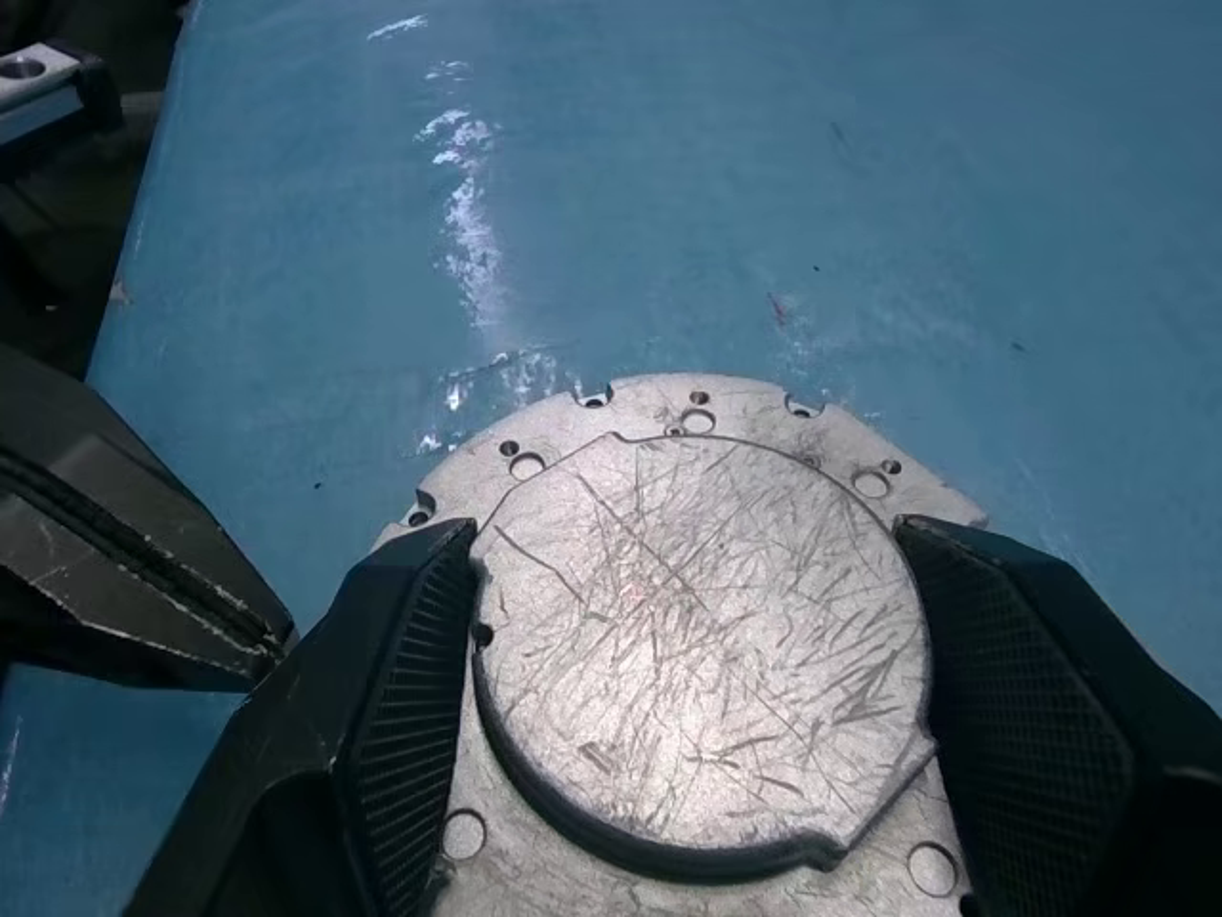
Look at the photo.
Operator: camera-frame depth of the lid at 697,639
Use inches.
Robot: About 3.5 inches.
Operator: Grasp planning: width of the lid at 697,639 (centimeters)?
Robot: roughly 5.1 centimeters
